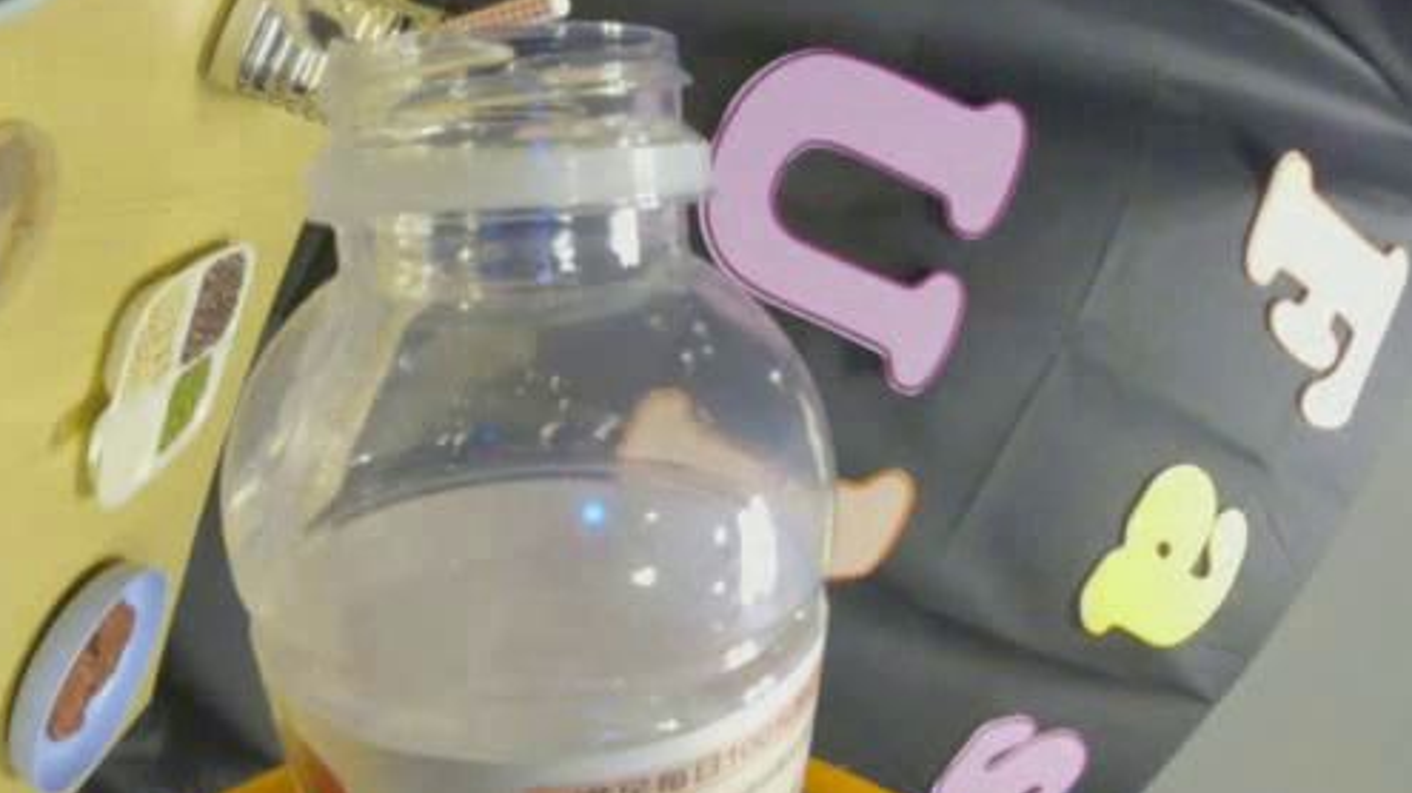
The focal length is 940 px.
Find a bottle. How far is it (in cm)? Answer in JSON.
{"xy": [526, 486], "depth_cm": 8.3}
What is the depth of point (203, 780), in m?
0.88
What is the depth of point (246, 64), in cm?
37.0
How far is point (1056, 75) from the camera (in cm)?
82.2
